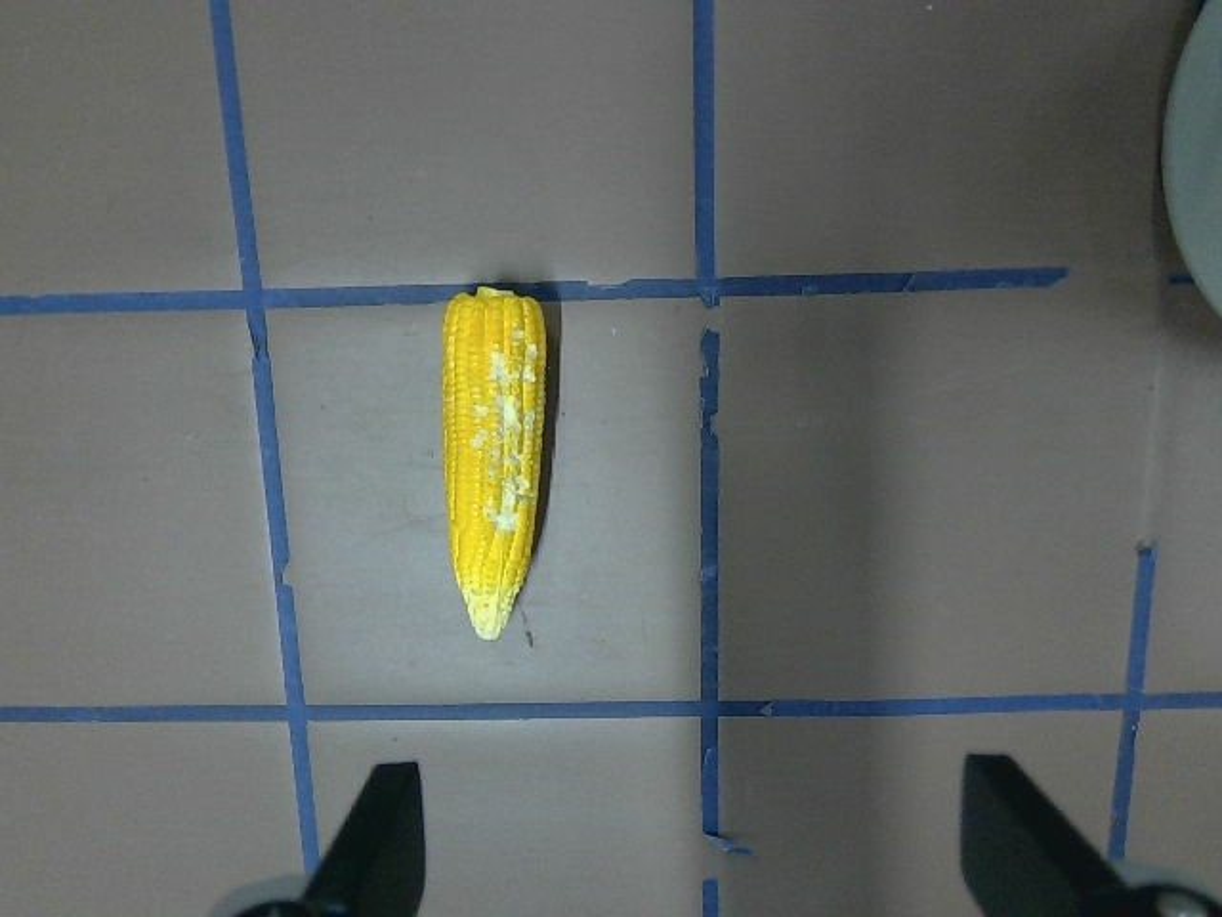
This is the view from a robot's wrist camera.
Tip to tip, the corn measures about 18.3 cm.
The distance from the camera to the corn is 42.8 cm.
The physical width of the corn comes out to 4.6 cm.
